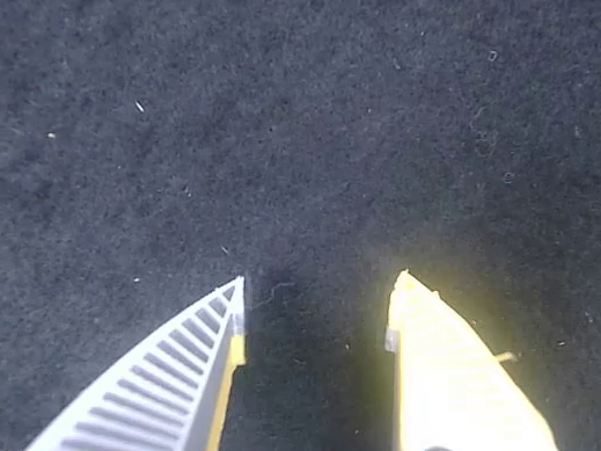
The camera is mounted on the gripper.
<question>How much distance separates the camera from the spot at 508,290?</question>
<answer>14.0 cm</answer>
<question>What's the depth to the spot at 308,119?</question>
<answer>13.4 cm</answer>
<question>Say the depth of the spot at 6,344.</question>
<answer>13.0 cm</answer>
<question>depth from camera for the spot at 233,391</question>
<answer>13.4 cm</answer>
<question>I'd like to know the distance between the spot at 233,391 and the spot at 308,119.</question>
<answer>7.1 cm</answer>
<question>How far apart are the spot at 508,290 and the spot at 6,344 in real space, point to point?</question>
<answer>12.8 cm</answer>
